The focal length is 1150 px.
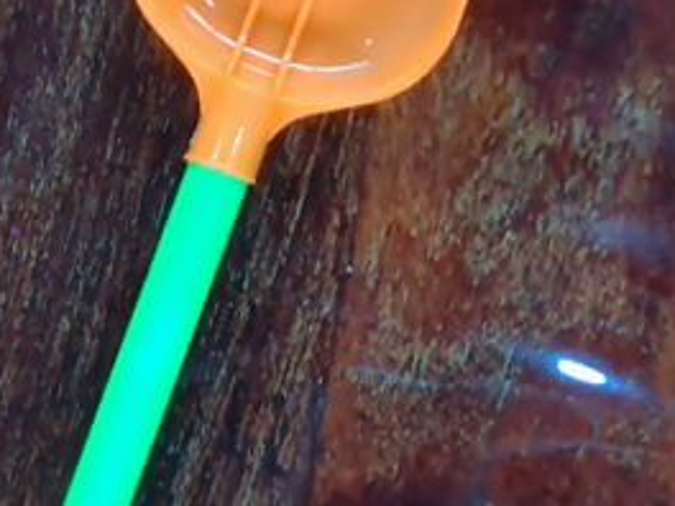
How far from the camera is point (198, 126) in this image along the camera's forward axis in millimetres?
370

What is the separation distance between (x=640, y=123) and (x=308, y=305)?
4.78 inches

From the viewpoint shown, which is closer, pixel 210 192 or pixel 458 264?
pixel 210 192

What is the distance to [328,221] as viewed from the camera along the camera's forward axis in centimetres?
37.6

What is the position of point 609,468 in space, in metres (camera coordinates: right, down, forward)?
(0.086, 0.069, 0.388)

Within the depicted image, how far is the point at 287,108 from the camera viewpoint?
1.145 feet

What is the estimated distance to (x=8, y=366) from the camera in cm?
36.3

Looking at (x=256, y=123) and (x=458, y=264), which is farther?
(x=458, y=264)

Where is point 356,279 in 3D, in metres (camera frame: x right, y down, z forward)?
(0.006, 0.009, 0.376)

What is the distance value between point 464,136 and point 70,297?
0.138 meters

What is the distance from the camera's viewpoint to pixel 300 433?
1.234 feet

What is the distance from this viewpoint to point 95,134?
366 millimetres

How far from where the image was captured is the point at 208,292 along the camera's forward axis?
349 millimetres

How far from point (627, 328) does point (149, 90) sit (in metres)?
0.172

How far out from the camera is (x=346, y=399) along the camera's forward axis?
0.377 meters

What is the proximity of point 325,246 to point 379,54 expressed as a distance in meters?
0.064

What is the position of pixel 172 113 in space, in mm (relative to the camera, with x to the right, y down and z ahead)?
(-53, -45, 369)

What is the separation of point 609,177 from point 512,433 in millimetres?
88

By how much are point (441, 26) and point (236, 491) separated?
160 mm

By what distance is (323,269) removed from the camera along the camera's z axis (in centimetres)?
37.5
